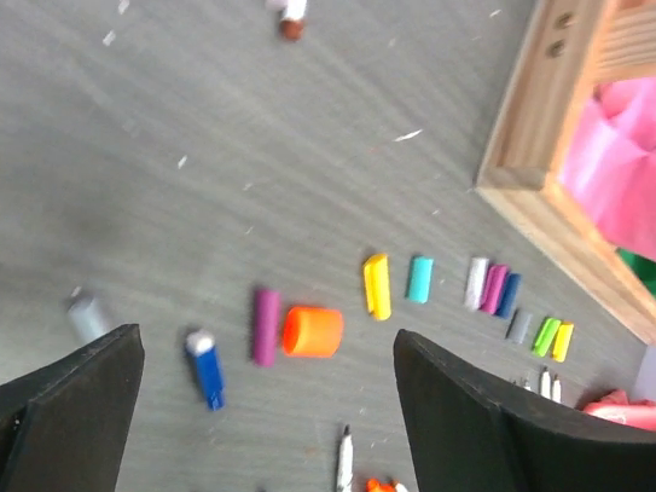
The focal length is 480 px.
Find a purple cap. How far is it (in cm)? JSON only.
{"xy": [267, 299], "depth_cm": 24.5}
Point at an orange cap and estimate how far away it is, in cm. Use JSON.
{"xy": [313, 329], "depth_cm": 26.1}
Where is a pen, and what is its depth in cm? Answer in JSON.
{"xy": [344, 450], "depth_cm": 31.2}
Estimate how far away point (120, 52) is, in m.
0.189
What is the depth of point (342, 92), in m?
0.262
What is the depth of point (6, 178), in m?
0.173
